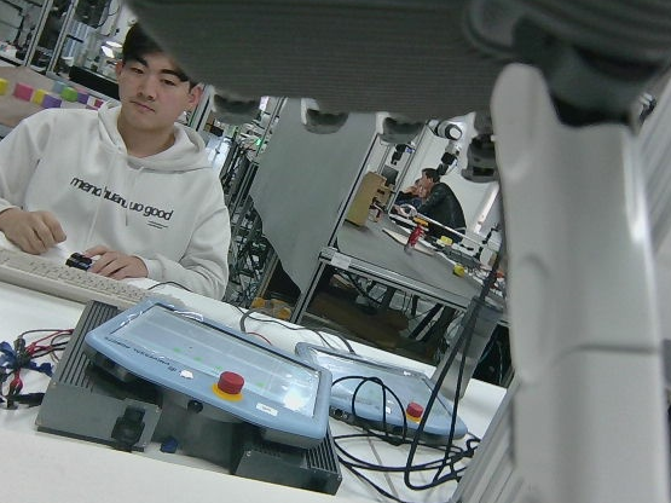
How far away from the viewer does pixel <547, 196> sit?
Around 3.2 inches.
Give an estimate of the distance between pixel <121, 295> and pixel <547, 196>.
Around 37.7 inches.
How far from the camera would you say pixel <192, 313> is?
Around 32.5 inches.
